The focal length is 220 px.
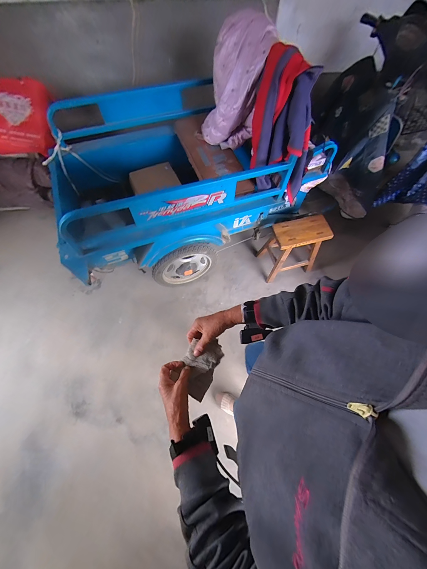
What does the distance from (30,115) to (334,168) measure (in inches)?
76.60

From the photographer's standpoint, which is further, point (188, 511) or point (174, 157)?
point (174, 157)

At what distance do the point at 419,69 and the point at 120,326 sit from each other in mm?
1922

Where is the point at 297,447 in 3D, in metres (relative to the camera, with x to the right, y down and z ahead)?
(0.080, 0.156, 0.215)

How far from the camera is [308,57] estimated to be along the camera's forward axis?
140.8cm

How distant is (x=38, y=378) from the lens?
1.308 meters

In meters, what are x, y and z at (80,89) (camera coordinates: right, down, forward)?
(-0.874, -1.281, 1.469)

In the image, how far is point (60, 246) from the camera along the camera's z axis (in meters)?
0.956

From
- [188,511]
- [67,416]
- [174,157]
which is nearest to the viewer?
[188,511]

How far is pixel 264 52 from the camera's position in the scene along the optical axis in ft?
2.849

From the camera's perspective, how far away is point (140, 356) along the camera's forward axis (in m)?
1.327

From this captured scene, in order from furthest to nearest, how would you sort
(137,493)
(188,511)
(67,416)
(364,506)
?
(67,416) → (137,493) → (188,511) → (364,506)

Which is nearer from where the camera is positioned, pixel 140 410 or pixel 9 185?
pixel 140 410

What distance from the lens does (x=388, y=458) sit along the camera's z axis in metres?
0.133

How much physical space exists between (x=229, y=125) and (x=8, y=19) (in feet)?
4.506

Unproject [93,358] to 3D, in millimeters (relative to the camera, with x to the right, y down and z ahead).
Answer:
(-721, 442, 1340)

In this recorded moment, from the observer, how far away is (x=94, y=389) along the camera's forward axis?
1279mm

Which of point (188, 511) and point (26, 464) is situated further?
point (26, 464)

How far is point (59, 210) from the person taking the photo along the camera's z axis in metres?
1.061

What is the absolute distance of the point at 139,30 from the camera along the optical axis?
1265 mm

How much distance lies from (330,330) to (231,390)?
43.77 inches

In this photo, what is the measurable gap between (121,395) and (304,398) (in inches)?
50.53

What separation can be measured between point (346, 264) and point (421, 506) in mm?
1712
